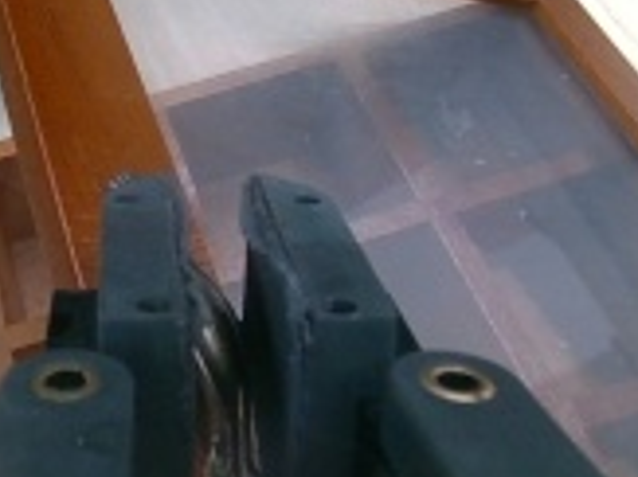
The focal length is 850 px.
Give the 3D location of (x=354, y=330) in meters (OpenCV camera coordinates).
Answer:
(0.003, 0.008, 0.081)

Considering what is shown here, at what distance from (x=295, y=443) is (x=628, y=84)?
24.7 cm

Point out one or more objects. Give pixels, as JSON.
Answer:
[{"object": "glass pane", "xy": [483, 213]}]

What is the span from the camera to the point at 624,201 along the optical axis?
265 millimetres

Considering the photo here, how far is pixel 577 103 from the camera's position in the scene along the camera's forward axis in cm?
28.9

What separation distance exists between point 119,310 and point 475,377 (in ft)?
0.104

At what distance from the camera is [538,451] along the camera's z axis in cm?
6.8

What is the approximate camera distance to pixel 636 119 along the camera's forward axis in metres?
0.286

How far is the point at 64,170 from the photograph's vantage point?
0.439ft

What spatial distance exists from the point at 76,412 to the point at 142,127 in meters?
0.102

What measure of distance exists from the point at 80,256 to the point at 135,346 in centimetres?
4.3

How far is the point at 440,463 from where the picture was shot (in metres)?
0.067

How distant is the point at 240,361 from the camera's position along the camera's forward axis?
97mm

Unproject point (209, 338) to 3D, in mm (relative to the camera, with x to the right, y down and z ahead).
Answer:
(-13, 11, 96)

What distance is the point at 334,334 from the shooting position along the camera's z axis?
80mm
